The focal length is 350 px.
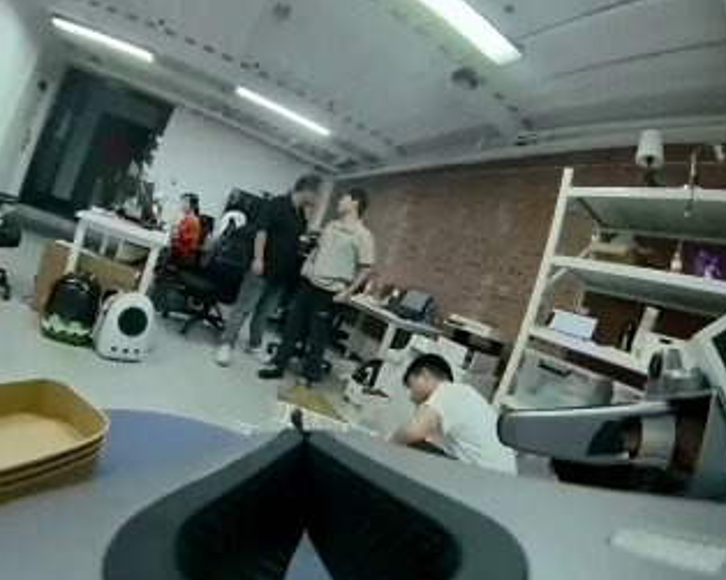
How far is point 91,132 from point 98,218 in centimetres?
324.3

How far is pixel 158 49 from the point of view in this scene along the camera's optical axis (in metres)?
2.867

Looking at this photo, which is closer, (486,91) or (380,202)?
(486,91)

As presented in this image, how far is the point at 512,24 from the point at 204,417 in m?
3.020

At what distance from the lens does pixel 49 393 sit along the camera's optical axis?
0.921 feet

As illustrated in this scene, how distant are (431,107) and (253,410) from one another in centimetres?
326.5

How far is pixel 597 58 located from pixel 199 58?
3.736 m

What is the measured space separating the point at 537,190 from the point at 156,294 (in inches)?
140.99

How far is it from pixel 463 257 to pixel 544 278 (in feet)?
4.604

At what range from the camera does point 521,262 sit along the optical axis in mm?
2815

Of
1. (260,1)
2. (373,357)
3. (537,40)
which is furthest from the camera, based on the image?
(373,357)

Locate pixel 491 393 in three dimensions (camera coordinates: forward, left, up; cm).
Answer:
(252.2, -94.9, -76.1)

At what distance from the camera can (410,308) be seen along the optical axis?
10.807 ft

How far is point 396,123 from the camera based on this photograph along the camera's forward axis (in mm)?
3965

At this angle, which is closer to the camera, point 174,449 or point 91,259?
point 174,449

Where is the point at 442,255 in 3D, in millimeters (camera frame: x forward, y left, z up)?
(3555, -812, 347)

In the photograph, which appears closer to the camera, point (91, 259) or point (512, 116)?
point (91, 259)

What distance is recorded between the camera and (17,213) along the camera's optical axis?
3341 mm

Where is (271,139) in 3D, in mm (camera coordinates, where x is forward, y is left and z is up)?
(4727, 1297, 2217)

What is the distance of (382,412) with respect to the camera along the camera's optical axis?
7.541 ft

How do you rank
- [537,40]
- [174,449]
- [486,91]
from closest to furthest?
[174,449] → [537,40] → [486,91]

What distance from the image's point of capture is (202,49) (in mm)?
3107

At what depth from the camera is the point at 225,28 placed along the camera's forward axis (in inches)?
106.95
